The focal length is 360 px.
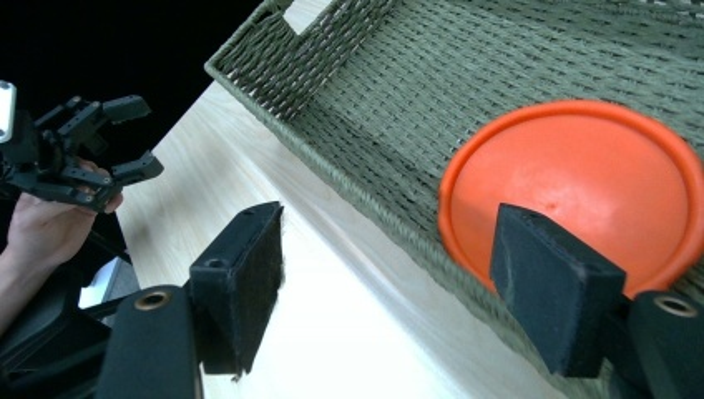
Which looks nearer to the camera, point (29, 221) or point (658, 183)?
point (658, 183)

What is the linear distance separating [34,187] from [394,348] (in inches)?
14.12

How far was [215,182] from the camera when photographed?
460mm

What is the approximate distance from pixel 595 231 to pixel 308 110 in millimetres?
307

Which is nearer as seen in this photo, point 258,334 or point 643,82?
point 258,334

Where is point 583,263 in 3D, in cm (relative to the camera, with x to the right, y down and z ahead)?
(4.4, 1.2, 6.8)

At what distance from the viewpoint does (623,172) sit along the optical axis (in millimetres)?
220

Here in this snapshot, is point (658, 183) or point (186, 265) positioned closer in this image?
point (658, 183)

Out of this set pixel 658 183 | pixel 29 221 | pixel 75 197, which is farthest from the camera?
pixel 29 221

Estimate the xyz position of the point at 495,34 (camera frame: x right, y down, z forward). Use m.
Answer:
(0.135, -0.154, 0.335)

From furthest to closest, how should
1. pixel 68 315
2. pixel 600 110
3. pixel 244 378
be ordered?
pixel 68 315
pixel 244 378
pixel 600 110

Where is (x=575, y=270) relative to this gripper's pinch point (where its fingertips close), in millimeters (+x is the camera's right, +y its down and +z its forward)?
(34, 7, -44)

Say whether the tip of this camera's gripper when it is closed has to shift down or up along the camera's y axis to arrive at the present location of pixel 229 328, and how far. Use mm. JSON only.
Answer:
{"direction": "down", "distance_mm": 18}

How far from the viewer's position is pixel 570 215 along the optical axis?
22.4 cm

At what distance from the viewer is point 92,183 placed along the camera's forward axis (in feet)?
1.146

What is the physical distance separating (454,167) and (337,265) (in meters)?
0.130

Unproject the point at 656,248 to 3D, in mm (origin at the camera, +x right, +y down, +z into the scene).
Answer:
(167, 27, 196)

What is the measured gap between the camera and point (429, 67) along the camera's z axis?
0.358m

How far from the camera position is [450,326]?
9.85 inches

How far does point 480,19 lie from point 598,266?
35.1 cm

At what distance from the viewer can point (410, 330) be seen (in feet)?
0.859

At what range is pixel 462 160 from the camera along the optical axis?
0.266 meters

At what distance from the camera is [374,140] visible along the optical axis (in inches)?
13.71

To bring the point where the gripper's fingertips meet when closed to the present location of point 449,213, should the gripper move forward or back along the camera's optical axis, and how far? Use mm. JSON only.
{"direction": "forward", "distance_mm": 138}

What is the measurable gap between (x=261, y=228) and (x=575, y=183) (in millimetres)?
221

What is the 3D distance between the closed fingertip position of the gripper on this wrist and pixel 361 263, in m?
0.199
